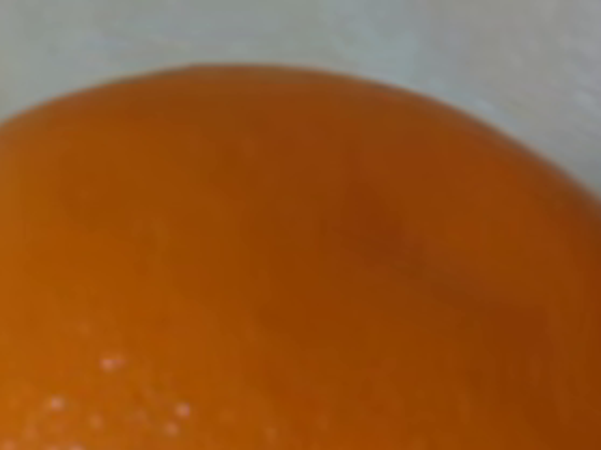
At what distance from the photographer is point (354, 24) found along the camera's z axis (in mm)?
256

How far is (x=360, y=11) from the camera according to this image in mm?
255

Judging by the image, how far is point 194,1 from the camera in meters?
0.254

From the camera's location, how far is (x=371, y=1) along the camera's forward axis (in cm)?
25.5

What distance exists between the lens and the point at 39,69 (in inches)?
10.12

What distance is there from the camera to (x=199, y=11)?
0.255 meters

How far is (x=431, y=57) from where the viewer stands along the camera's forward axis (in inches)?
10.14

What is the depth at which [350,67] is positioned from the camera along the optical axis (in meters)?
0.259

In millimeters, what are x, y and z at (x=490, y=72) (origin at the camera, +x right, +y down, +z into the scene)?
(37, -30, 258)

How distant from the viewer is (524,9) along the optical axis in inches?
10.06
